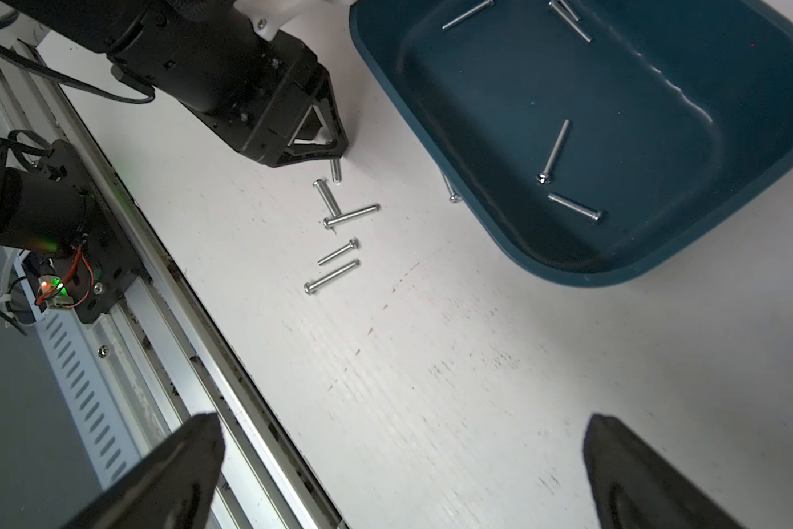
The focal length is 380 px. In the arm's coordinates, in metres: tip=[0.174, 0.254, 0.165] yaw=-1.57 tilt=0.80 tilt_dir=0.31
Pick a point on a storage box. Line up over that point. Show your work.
Storage box: at (769, 55)
Going straight down, the gripper lands at: (470, 379)
Gap right in the image: about 0.158 m
Gap up in the image: about 0.149 m
Image right, in the arm's axes = (cos(yaw), sin(yaw)) = (cos(-1.57), sin(-1.57)) = (0.001, -1.000)
Image up, in the arm's axes = (-sin(yaw), cos(yaw)) = (1.000, 0.001)
Move = gap right * image right + gap up * image up = 0.158 * (0.001, -1.000) + 0.149 * (1.000, 0.001) = (0.149, -0.158) m
Goal = tip + move = (0.174, 0.254) + (0.149, -0.158) = (0.323, 0.096) m
Length of the move = sqrt(0.149^2 + (-0.158)^2) = 0.217 m
Lined up already (within 0.02 m)? 0.217 >= 0.02, so no
